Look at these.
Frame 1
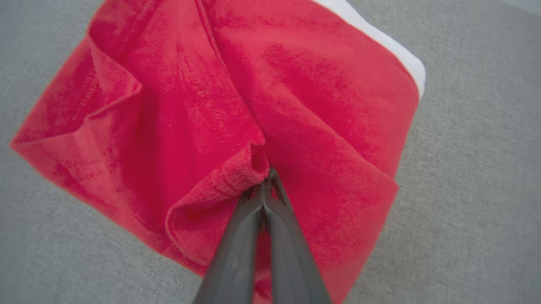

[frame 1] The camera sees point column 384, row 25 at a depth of 16.2 cm.
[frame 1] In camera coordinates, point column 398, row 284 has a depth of 11.1 cm.
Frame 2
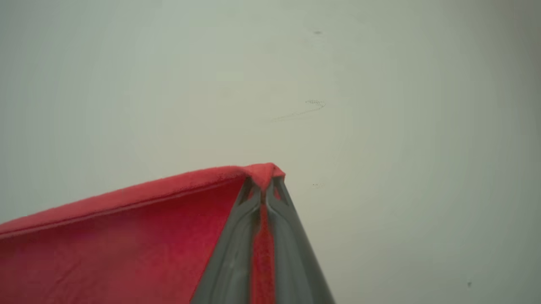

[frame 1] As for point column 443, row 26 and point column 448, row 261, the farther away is point column 443, row 26.
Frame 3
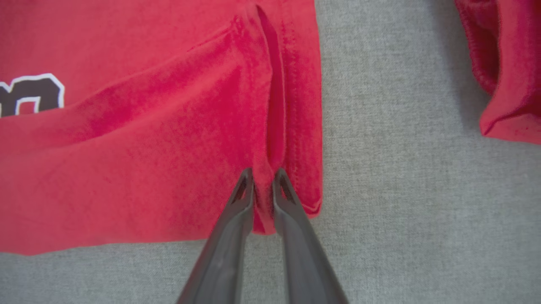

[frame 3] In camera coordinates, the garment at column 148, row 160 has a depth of 10.4 cm.
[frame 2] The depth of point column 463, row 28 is 29.9 cm.
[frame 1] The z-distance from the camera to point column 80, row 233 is 12.2 cm.
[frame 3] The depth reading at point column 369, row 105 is 10.1 cm.
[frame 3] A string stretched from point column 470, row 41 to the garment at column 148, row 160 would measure 16.8 cm.
